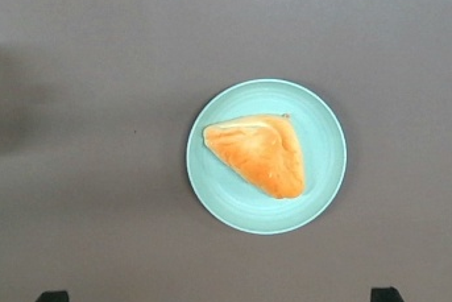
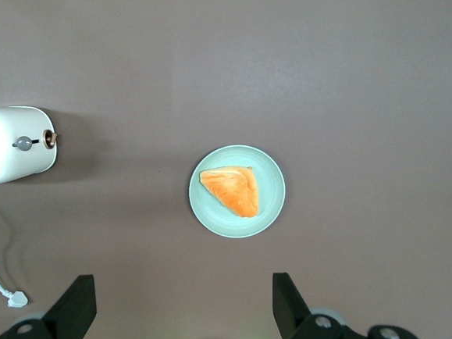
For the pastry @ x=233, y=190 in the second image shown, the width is 10.2 centimeters.
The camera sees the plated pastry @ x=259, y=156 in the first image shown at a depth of 61.7 centimeters.
